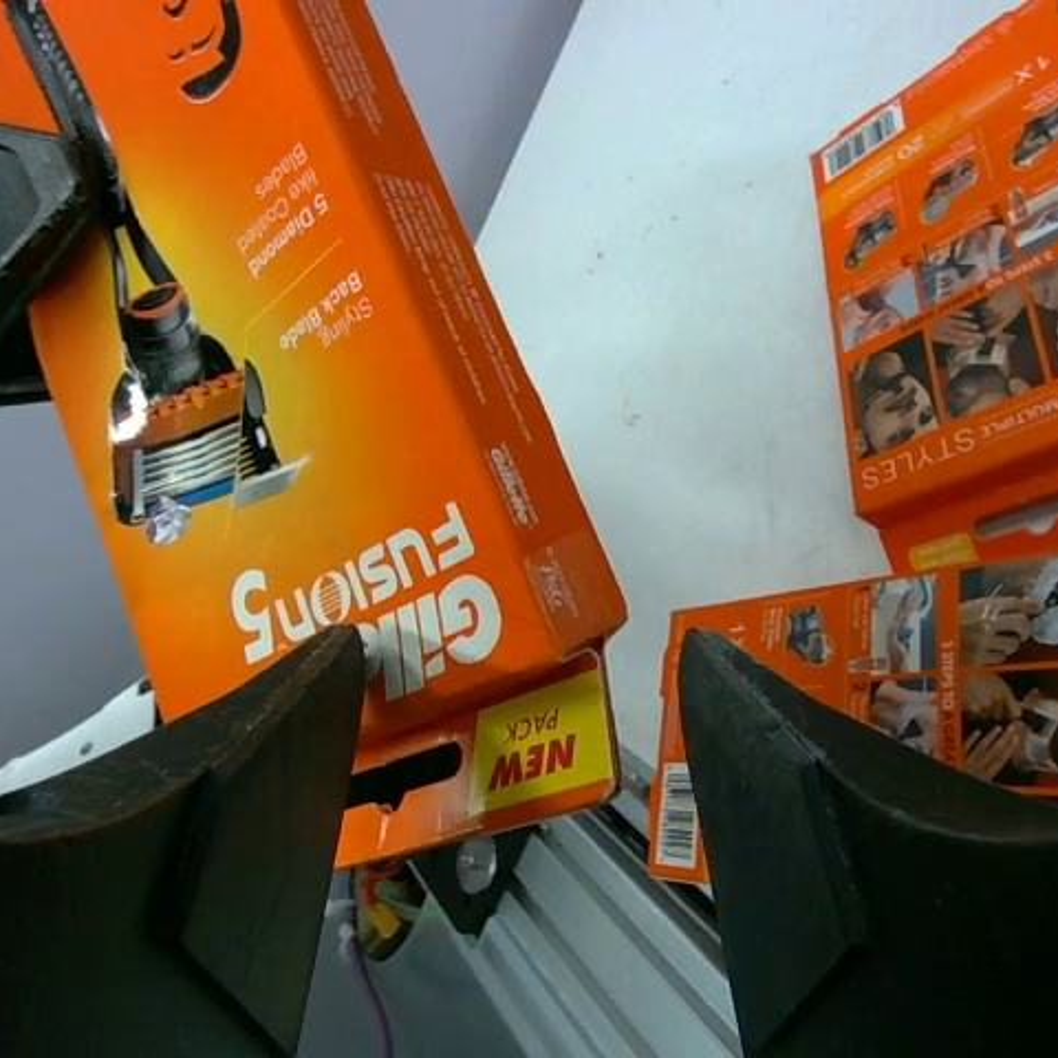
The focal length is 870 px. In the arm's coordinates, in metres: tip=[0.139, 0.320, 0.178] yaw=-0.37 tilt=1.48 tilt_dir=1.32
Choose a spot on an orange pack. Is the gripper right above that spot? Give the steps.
Orange pack: pixel (1023, 375)
Spot straight below the gripper: (505, 635)
Error right in the image ≈ 0.046 m
Error up in the image ≈ 0.110 m
Image right, in the arm's axes = (cos(yaw), sin(yaw)) = (cos(-0.37), sin(-0.37)) = (0.932, -0.362)
Image up, in the arm's axes = (-sin(yaw), cos(yaw)) = (0.362, 0.932)
Move = error right × image right + error up × image up = 0.046 × (0.932, -0.362) + 0.110 × (0.362, 0.932) = (0.083, 0.086) m
New position = tip + move = (0.139, 0.320) + (0.083, 0.086) = (0.222, 0.406) m
Length of the move = √(0.083² + 0.086²) = 0.120 m
Lined up (within 0.02 m)? 0.120 ≥ 0.02, so no
